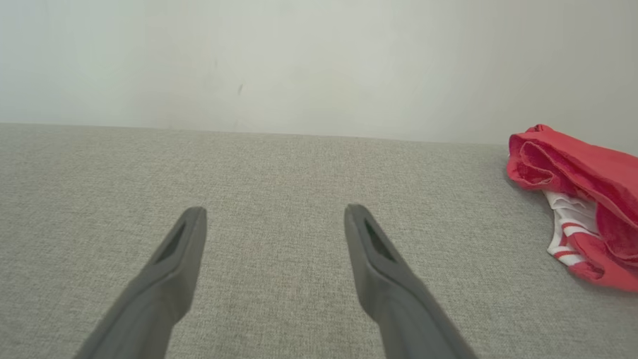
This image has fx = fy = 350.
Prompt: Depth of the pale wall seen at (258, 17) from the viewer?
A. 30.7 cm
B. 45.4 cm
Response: B.

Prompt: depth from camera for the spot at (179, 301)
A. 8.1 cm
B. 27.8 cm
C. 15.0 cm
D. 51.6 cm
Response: A.

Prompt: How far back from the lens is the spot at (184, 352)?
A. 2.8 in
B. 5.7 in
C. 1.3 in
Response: B.

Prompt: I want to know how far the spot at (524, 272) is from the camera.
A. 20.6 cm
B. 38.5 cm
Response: A.

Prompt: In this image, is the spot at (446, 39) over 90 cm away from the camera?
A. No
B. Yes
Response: A.

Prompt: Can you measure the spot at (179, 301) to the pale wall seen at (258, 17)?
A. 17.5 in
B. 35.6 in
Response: A.

